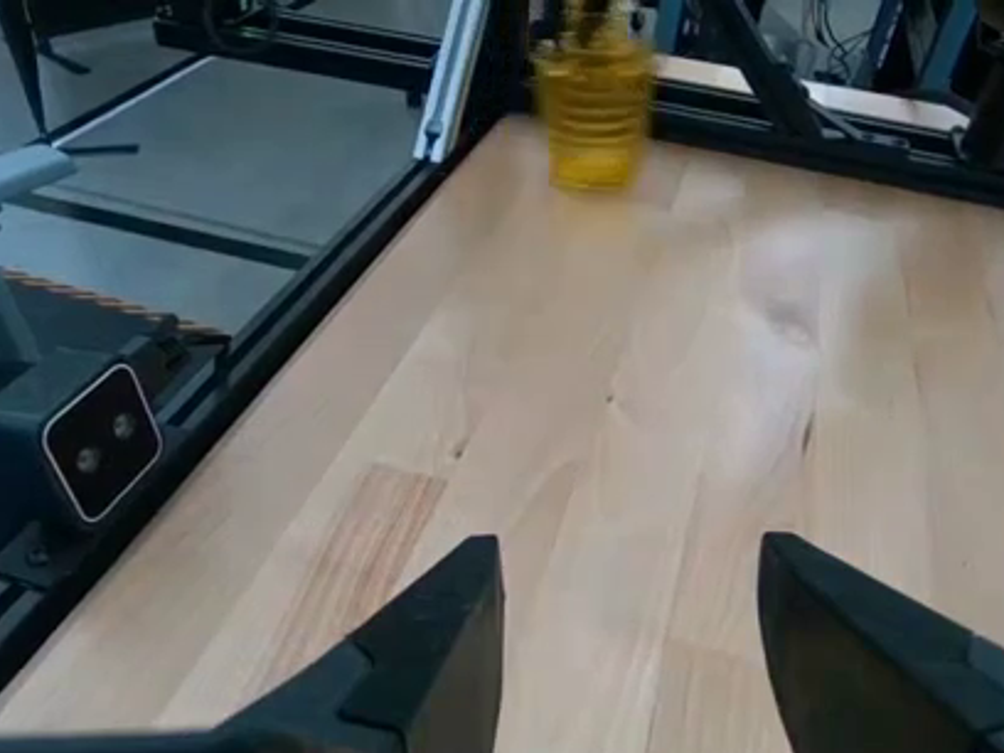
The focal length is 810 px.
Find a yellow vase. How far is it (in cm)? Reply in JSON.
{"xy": [594, 77], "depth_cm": 46.6}
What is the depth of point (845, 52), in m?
2.838
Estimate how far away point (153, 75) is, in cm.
285.7
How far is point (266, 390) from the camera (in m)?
0.350
